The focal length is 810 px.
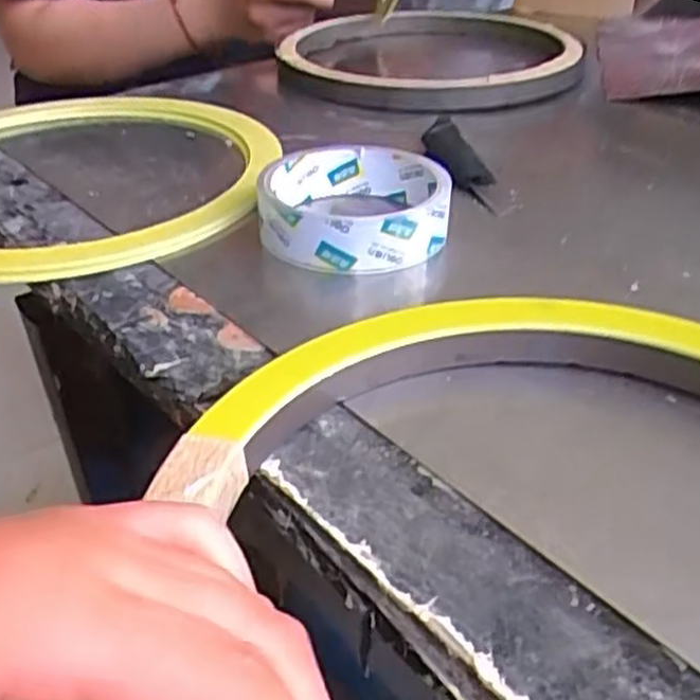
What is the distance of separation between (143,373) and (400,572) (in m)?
0.127

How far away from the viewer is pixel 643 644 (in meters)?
0.199

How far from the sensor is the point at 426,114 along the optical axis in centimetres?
50.6

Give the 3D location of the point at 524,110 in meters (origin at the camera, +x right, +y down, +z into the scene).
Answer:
(0.113, -0.155, 0.524)

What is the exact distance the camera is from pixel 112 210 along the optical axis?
397 millimetres

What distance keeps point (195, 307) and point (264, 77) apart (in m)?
0.330

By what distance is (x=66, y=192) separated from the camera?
0.418m

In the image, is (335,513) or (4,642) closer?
(4,642)

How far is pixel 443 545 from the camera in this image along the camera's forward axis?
225mm

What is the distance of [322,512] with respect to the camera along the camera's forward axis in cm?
23.6

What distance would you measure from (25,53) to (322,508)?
2.441 feet

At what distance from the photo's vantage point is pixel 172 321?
31.7cm

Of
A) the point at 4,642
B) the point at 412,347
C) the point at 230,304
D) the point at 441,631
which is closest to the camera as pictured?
the point at 4,642

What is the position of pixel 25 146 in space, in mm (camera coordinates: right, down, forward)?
(-182, -114, 456)

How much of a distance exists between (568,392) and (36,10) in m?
0.653

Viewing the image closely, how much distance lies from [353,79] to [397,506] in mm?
358

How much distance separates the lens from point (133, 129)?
0.475 meters

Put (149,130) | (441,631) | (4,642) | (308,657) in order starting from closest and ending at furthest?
1. (4,642)
2. (308,657)
3. (441,631)
4. (149,130)

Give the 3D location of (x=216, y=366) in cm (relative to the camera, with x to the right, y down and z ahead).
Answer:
(-4.9, 0.6, 29.5)

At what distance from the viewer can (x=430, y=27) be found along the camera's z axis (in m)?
0.658

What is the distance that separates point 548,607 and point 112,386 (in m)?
0.337

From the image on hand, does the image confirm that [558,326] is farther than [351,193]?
No
